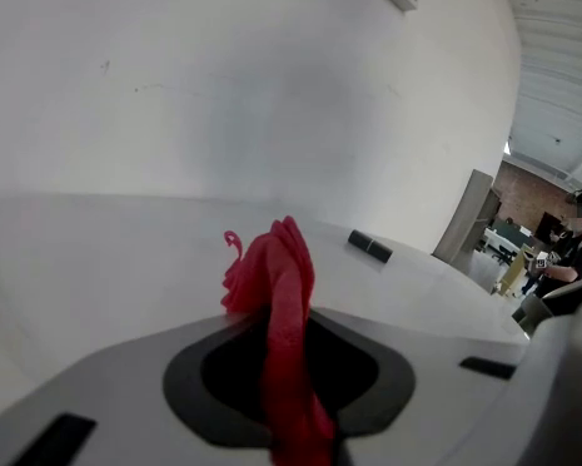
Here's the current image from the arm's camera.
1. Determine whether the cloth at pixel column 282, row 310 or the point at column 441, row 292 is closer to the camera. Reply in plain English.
That's the cloth at pixel column 282, row 310.
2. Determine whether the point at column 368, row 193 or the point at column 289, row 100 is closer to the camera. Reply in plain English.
That's the point at column 289, row 100.
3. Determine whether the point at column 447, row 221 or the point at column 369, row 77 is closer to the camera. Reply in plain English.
That's the point at column 369, row 77.
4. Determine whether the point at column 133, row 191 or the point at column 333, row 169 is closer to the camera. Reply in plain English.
That's the point at column 133, row 191.
